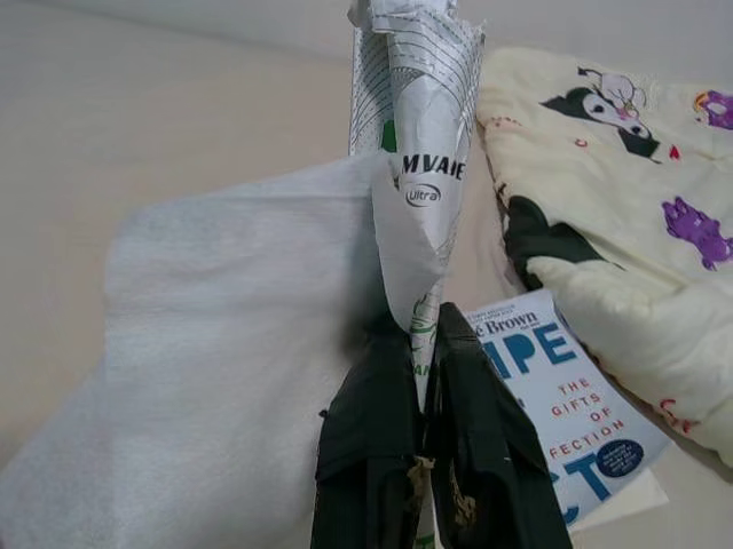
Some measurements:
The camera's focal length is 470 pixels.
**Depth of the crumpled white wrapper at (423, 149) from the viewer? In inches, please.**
3.1 in

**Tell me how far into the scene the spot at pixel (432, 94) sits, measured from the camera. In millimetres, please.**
80 mm

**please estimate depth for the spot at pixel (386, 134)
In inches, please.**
3.6 in

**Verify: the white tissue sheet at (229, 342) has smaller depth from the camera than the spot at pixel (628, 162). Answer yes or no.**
yes

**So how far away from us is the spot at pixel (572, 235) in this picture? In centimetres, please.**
51.0 cm

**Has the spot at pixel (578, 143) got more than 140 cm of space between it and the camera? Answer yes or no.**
no

